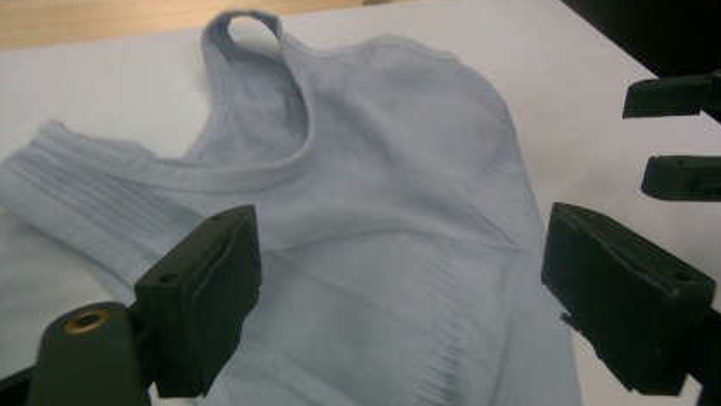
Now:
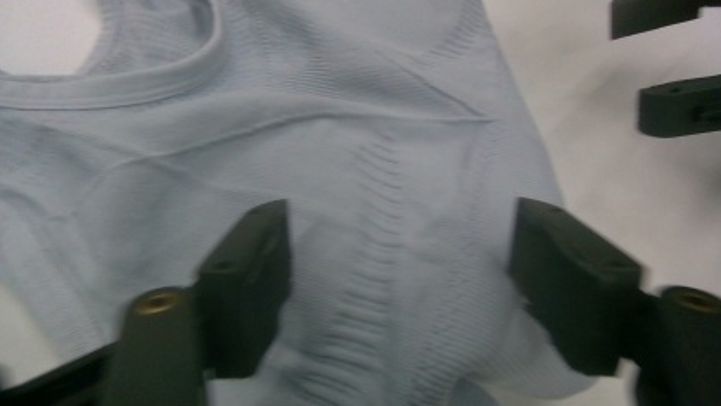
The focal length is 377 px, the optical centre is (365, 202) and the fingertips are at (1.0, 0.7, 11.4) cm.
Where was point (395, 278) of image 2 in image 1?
[458, 375]
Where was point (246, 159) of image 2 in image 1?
[345, 260]
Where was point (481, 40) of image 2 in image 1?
[513, 166]
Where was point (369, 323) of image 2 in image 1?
out of view
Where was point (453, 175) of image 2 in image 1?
[495, 293]
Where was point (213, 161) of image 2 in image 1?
[320, 257]
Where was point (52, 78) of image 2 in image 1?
[189, 163]
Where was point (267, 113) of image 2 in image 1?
[359, 222]
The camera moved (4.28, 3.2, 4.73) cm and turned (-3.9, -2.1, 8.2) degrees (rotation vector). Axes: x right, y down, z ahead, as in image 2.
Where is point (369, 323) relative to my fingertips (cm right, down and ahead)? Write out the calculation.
In image 1: out of view, so can't triangulate
Depth by eye ≈ 10.9 cm
Right of the camera = (x - centre x) · depth / focal length = (369 - 365) · 10.9 / 377 = 0.1 cm
Down from the camera = (y - centre y) · depth / focal length = (323 - 202) · 10.9 / 377 = 3.5 cm
Offset = (right, down, depth) - fingertips = (0.1, 3.5, 10.9) - (1.0, 0.7, 11.4) = (-0.9, 2.8, -0.5) cm
Is that point where the fingertips would close? no
